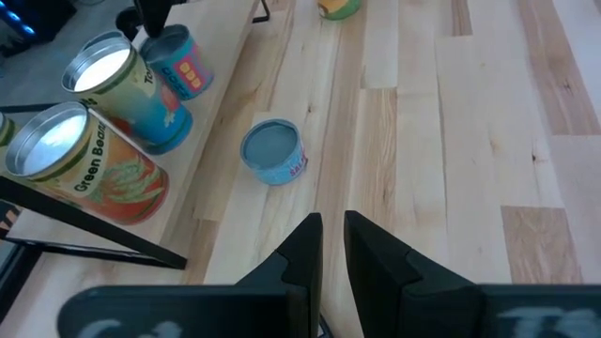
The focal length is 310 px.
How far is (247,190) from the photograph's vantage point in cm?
33.7

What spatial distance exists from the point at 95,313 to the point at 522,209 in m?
0.31

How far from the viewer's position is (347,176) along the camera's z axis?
0.32m

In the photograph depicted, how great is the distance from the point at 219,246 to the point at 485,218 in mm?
252

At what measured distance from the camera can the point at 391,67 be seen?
379 mm

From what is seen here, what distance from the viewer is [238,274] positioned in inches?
11.44

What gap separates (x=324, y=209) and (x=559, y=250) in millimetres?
194

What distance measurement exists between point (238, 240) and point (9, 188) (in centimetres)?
18.3

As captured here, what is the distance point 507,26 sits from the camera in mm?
367

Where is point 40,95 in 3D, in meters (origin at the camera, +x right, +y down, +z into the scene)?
(-1.729, -0.506, 1.981)

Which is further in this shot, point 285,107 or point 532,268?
point 285,107

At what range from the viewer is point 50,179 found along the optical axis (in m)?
0.22

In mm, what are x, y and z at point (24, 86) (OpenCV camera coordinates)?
(-1935, -593, 2092)

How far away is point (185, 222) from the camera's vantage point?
335 millimetres

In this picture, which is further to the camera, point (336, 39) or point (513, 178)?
point (336, 39)

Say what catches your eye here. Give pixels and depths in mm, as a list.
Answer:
- squat salmon can (273,153): 324 mm

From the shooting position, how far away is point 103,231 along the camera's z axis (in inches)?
8.62

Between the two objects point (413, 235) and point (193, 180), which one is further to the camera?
point (193, 180)
